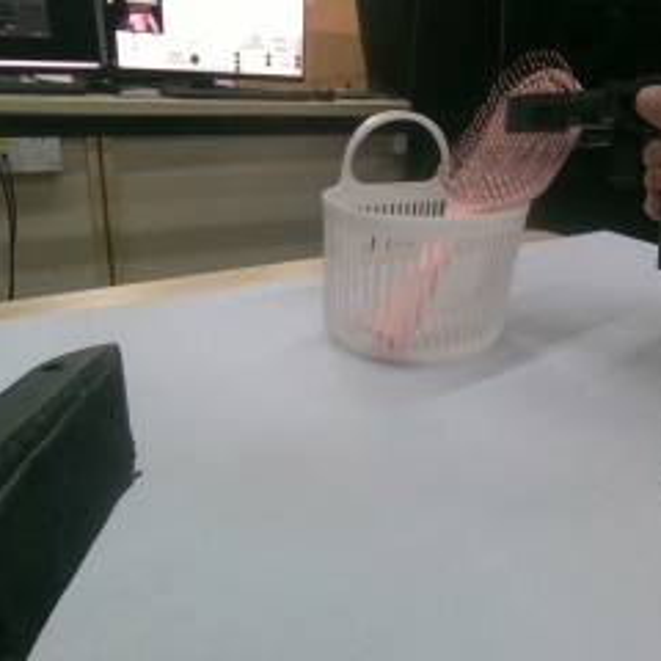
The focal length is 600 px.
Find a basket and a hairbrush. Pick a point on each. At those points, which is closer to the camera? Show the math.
Basket: pixel (422, 268), depth ≈ 33.7 cm
Hairbrush: pixel (491, 152), depth ≈ 37.8 cm
Comparison: 33.7 < 37.8
Closer: basket
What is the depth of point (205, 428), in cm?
29.5
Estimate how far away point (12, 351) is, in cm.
35.5
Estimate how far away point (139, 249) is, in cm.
153.6
